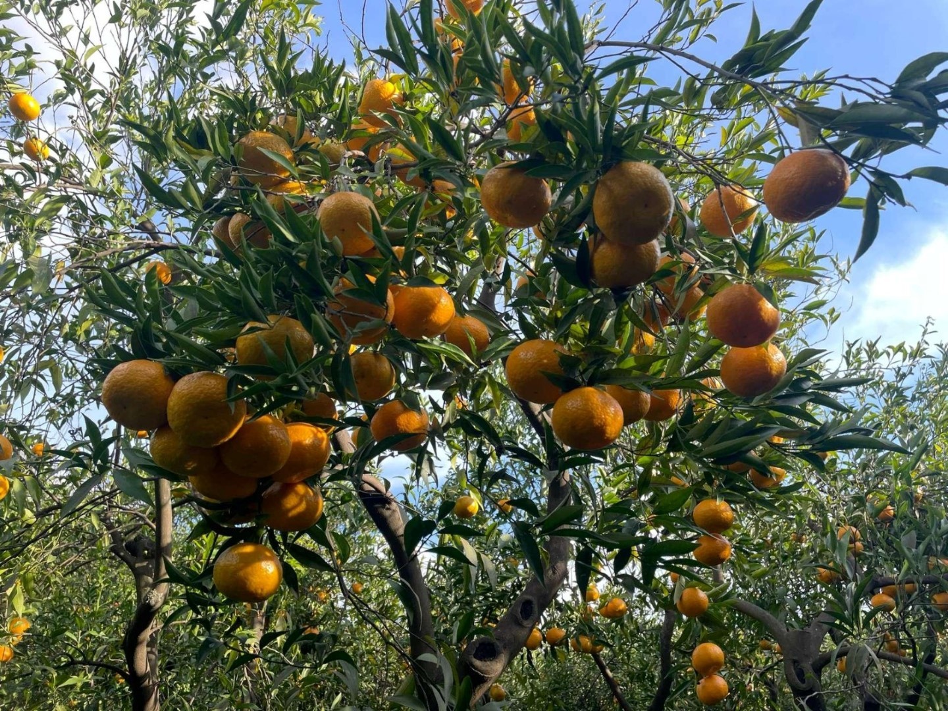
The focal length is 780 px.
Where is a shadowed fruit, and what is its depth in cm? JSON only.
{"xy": [806, 185], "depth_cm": 68.9}
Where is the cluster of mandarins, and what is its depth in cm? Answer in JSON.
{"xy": [28, 114], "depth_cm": 136.2}
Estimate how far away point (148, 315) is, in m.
0.680
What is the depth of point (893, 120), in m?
0.647
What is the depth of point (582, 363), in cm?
72.8
